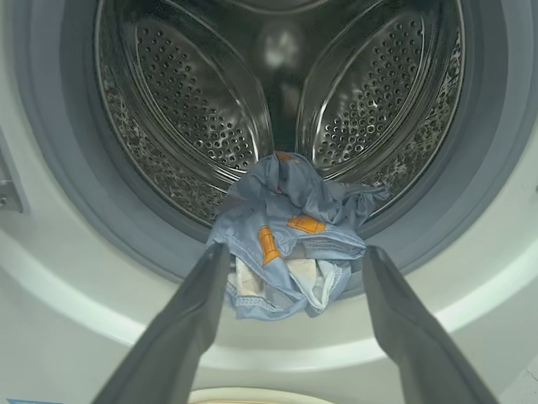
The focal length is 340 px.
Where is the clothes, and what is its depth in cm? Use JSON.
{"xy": [286, 231], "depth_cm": 33.7}
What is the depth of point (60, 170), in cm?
23.2
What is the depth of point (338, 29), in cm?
50.2
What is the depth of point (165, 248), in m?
0.289
